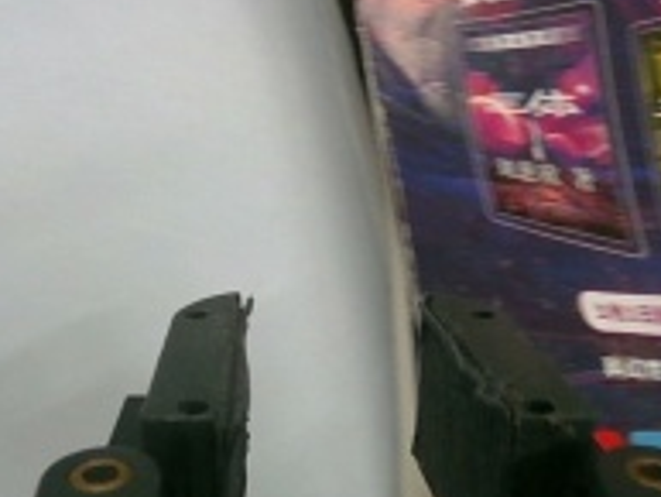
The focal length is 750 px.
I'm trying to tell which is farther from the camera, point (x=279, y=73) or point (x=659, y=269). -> point (x=279, y=73)
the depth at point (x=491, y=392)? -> 0.080 meters
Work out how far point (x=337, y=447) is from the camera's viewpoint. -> 0.152 meters
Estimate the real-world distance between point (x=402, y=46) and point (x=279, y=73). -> 0.039 meters
